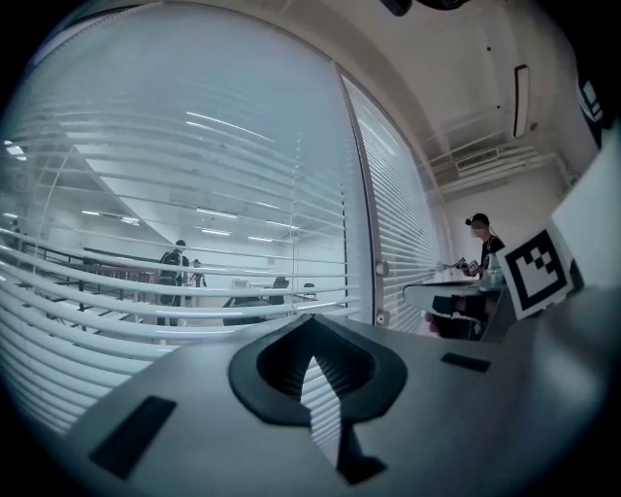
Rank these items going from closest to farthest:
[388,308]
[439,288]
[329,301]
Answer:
[439,288], [329,301], [388,308]

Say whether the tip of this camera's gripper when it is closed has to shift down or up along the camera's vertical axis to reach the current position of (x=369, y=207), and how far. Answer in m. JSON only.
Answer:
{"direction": "up", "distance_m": 0.143}

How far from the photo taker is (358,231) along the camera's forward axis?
0.952 feet

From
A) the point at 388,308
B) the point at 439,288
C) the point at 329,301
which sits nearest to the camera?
the point at 439,288

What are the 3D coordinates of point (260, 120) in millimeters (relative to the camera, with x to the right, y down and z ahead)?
(-88, -217, 198)

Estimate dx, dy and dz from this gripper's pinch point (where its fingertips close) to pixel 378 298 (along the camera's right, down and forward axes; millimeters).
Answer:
(128, 51, 162)

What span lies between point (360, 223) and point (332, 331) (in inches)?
10.03

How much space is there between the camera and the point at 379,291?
10.92 inches

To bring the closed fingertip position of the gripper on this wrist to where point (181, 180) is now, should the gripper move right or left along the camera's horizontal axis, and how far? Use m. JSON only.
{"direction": "left", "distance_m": 0.161}

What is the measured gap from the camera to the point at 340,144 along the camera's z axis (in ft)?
1.034

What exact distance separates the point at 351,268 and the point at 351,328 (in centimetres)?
19.2

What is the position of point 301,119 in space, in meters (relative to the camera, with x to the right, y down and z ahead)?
(-0.022, -0.272, 0.253)

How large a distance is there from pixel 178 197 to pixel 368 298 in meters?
0.337

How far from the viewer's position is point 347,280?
25.6 centimetres

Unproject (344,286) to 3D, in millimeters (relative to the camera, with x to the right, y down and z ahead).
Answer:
(57, 69, 244)

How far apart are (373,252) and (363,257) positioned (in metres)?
0.024

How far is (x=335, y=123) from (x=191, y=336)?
1.687 ft

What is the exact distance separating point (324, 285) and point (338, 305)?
45 millimetres

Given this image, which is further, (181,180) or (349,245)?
(349,245)

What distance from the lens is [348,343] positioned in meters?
0.068

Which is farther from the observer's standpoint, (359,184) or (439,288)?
(359,184)

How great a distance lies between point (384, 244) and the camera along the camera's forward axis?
0.345 metres

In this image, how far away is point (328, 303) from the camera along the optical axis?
0.224 m

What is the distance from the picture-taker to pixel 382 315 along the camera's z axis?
266 millimetres

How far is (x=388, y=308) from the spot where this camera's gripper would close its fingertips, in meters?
0.283

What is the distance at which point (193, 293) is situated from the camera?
0.398ft

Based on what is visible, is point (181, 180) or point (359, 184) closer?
point (181, 180)
